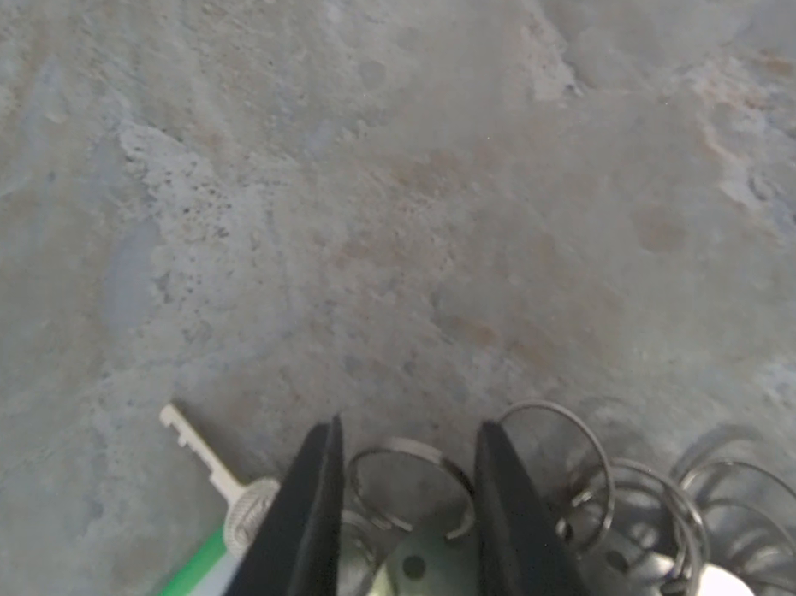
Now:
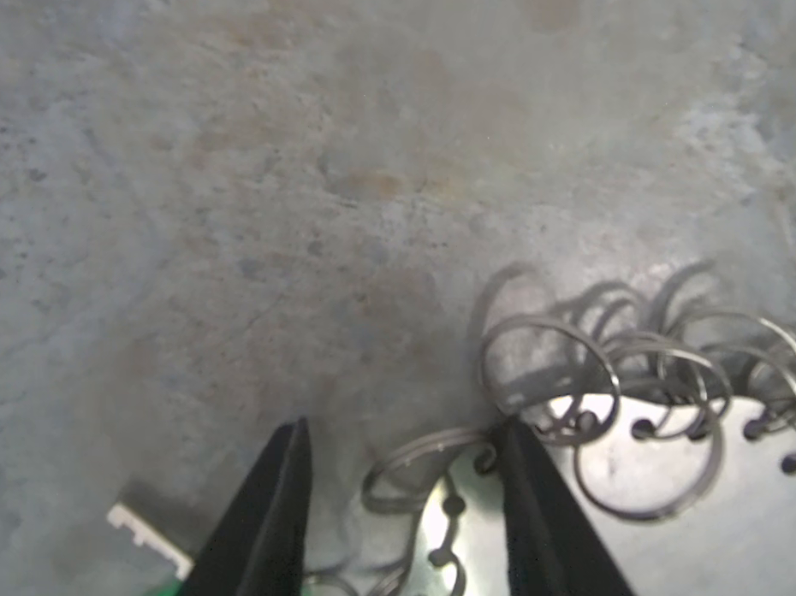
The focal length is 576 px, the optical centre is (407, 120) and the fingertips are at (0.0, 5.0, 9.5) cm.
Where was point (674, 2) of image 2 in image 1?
[773, 261]
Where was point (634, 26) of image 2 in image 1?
[732, 270]
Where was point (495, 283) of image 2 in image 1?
[553, 458]
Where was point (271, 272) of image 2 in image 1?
[367, 375]
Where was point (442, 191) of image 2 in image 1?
[528, 357]
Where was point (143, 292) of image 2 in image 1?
[264, 353]
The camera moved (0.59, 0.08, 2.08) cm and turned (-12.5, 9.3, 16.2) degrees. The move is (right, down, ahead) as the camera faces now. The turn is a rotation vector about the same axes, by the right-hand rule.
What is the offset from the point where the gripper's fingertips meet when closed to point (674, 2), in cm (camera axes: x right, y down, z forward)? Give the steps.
Same point in image 1: (773, 261)
Lens distortion: small, but non-square pixels can throw off triangulation
Estimated depth ≈ 9.0 cm
Right of the camera = (x − centre x) × depth / focal length = (674 − 407) × 9.0 / 576 = 4.2 cm
Down from the camera = (y − centre y) × depth / focal length = (2 − 120) × 9.0 / 576 = -1.8 cm
Offset = (right, down, depth) − fingertips = (4.2, -1.8, 9.0) − (0.0, 5.0, 9.5) = (4.2, -6.8, -0.5) cm
Is that point where the fingertips would close? no
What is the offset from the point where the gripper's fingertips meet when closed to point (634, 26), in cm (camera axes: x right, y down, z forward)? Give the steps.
Same point in image 1: (732, 270)
Lens distortion: small, but non-square pixels can throw off triangulation
Estimated depth ≈ 9.0 cm
Right of the camera = (x − centre x) × depth / focal length = (634 − 407) × 9.0 / 576 = 3.5 cm
Down from the camera = (y − centre y) × depth / focal length = (26 − 120) × 9.0 / 576 = -1.5 cm
Offset = (right, down, depth) − fingertips = (3.5, -1.5, 9.0) − (0.0, 5.0, 9.5) = (3.5, -6.5, -0.5) cm
Is that point where the fingertips would close? no
